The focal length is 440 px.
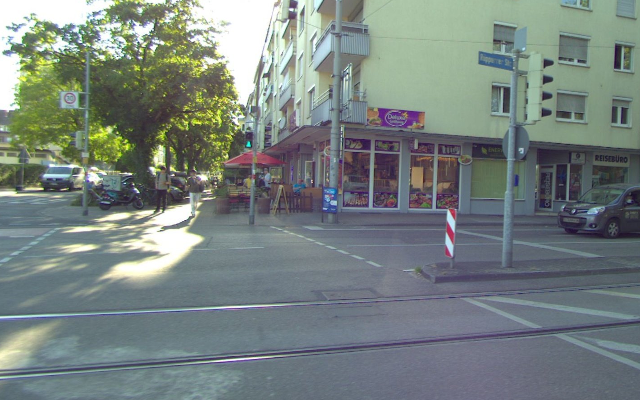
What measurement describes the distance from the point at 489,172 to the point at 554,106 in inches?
182

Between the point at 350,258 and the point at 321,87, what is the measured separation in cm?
1455

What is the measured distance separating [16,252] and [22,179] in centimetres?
3524

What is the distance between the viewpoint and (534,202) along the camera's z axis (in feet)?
76.8

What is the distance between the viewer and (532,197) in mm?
23474

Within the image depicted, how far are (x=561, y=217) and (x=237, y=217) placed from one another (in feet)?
36.2

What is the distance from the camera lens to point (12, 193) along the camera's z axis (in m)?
25.9

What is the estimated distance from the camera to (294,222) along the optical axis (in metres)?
15.3

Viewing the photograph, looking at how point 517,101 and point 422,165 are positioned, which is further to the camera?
point 422,165

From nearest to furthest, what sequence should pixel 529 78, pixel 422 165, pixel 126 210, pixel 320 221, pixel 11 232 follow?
pixel 529 78 < pixel 11 232 < pixel 320 221 < pixel 126 210 < pixel 422 165

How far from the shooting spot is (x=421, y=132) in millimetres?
17701

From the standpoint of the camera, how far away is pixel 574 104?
2117 cm

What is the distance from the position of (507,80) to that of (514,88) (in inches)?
10.9

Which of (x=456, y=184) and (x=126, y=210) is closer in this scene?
(x=126, y=210)

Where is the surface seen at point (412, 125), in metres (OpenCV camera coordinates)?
(3.77, -2.94, 17.69)

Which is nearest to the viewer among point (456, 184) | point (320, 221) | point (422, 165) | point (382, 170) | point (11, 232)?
point (11, 232)

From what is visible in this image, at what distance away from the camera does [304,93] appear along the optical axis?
24214 mm

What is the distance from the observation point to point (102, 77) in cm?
1908

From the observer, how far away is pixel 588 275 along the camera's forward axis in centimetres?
698

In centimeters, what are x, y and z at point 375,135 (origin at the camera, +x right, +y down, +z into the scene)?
(243, -268, 1896)

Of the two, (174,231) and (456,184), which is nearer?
(174,231)

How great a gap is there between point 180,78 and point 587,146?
1866cm

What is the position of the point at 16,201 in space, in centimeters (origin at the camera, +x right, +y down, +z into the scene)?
(-1352, 3, 2091)
